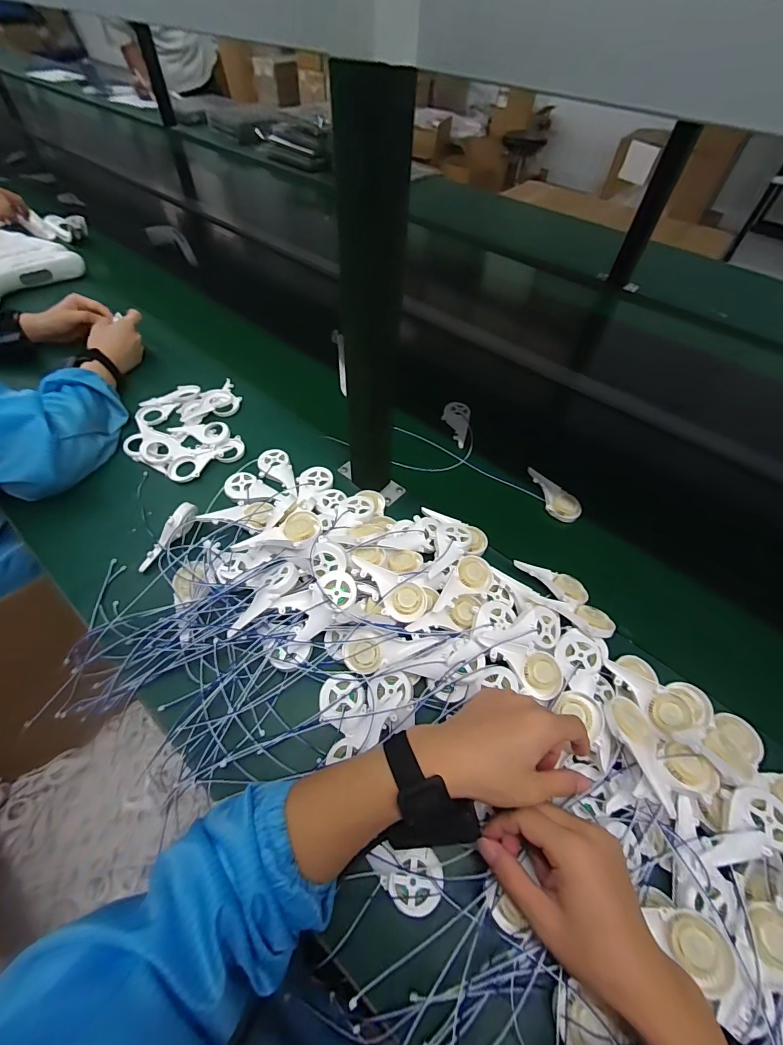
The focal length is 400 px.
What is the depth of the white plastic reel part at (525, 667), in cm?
39.4
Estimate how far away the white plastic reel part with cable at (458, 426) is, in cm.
66.1
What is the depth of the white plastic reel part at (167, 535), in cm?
48.3
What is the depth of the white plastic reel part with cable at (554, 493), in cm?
57.2
